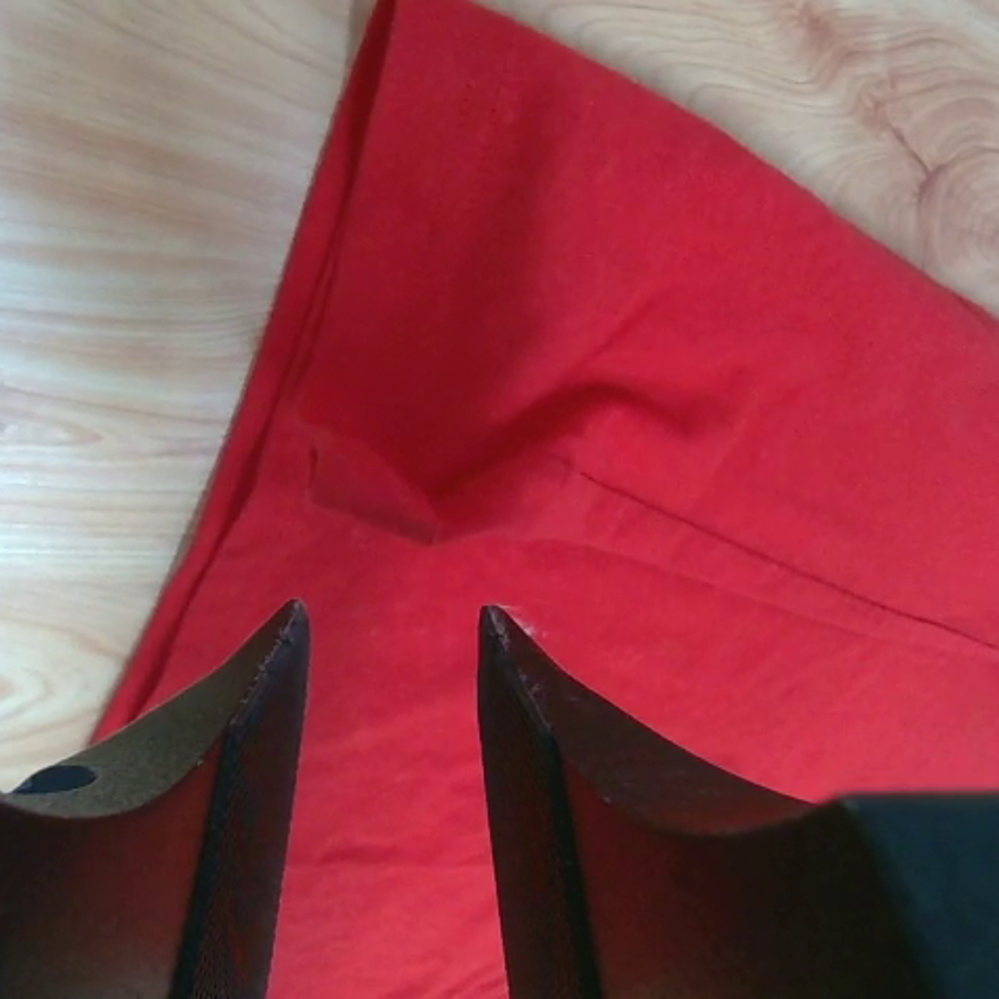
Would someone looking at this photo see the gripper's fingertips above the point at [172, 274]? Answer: No.
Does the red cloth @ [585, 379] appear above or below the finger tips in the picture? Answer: In the picture, the red cloth @ [585, 379] is above the finger tips.
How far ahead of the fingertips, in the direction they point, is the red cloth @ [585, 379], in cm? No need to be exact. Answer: 8 cm.
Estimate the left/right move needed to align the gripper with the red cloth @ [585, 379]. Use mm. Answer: Best guess: 49 mm to the right.
